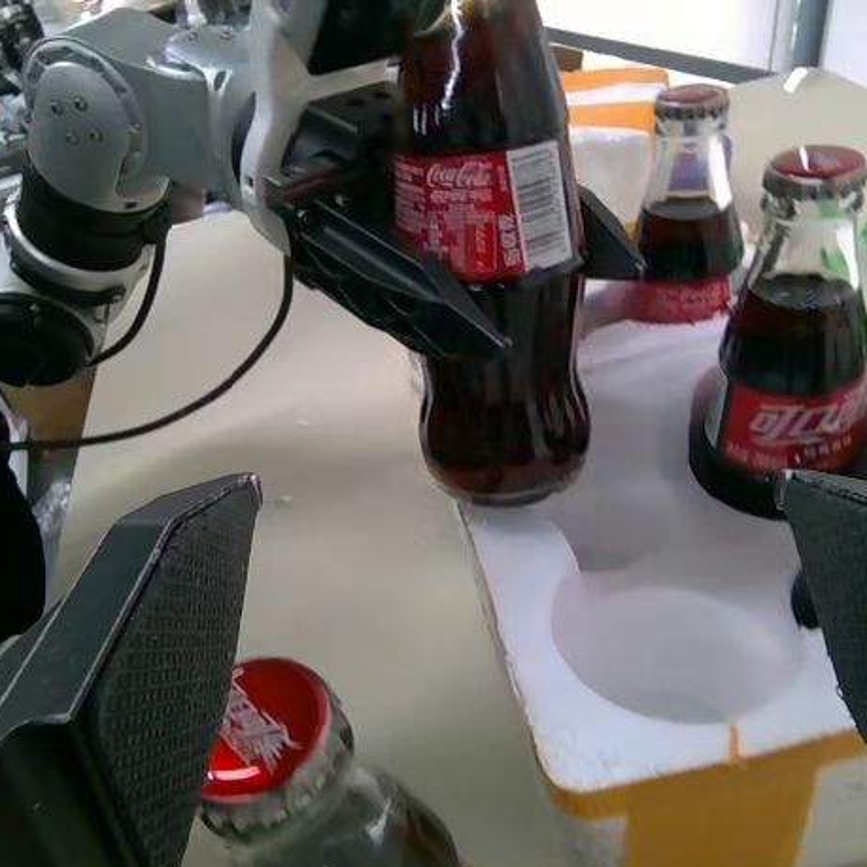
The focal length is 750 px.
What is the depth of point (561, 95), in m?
0.196
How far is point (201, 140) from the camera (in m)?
0.274
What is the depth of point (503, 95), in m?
0.186
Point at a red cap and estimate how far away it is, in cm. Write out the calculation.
Position in the image: (276, 713)
Edges: (254, 795), (293, 661)
Span in the image = √((293 - 254)² + (795 - 661)²) = 140 px
Real span ≈ 2.3 cm
Depth = focal length × real span / span in the image = 750 × 2.3 / 140 = 12.3 cm
